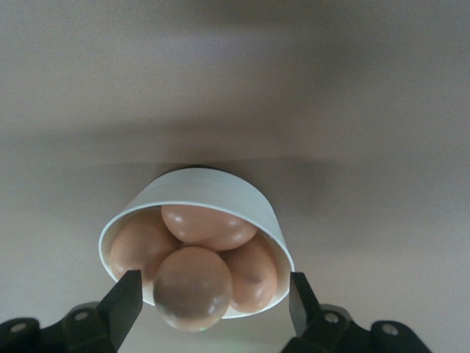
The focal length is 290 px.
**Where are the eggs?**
In the white bowl

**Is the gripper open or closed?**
The gripper is open, with its two fingers spread apart.

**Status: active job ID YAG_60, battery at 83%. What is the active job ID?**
YAG_60

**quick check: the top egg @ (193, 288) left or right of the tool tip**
left

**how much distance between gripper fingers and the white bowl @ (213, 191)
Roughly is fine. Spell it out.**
fifty-four millimetres

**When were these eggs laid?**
I can't tell from the photo when the eggs were laid.

